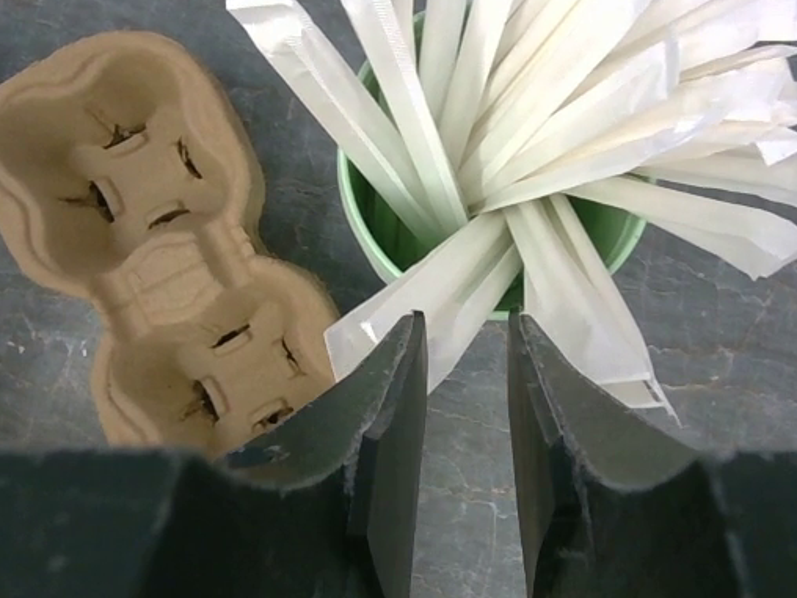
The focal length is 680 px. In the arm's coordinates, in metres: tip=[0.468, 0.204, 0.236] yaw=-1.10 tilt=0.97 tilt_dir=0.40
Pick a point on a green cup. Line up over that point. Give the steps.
Green cup: pixel (363, 211)
Going straight down, the gripper lands at: (454, 323)
Gap right in the picture ≈ -0.027 m
Gap up in the picture ≈ 0.035 m
Picture right, in the arm's axes = (cos(yaw), sin(yaw)) = (cos(-1.10), sin(-1.10)) = (0.454, -0.891)
Picture up, in the arm's axes = (-sin(yaw), cos(yaw)) = (0.891, 0.454)
Move = gap right × picture right + gap up × picture up = -0.027 × (0.454, -0.891) + 0.035 × (0.891, 0.454) = (0.019, 0.040) m
Goal = tip + move = (0.468, 0.204) + (0.019, 0.040) = (0.487, 0.244) m
Length of the move = √(0.019² + 0.040²) = 0.044 m
Lined up before moving (within 0.02 m)? 0.044 ≥ 0.02, so no
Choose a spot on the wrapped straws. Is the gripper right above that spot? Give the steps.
Wrapped straws: pixel (549, 77)
Going straight down, the gripper lands at: (454, 323)
Gap right in the picture ≈ 0.024 m
Gap up in the picture ≈ 0.065 m
Picture right, in the arm's axes = (cos(yaw), sin(yaw)) = (cos(-1.10), sin(-1.10)) = (0.454, -0.891)
Picture up, in the arm's axes = (-sin(yaw), cos(yaw)) = (0.891, 0.454)
Move = gap right × picture right + gap up × picture up = 0.024 × (0.454, -0.891) + 0.065 × (0.891, 0.454) = (0.069, 0.008) m
Goal = tip + move = (0.468, 0.204) + (0.069, 0.008) = (0.537, 0.212) m
Length of the move = √(0.069² + 0.008²) = 0.069 m
Lined up (within 0.02 m)? 0.069 ≥ 0.02, so no
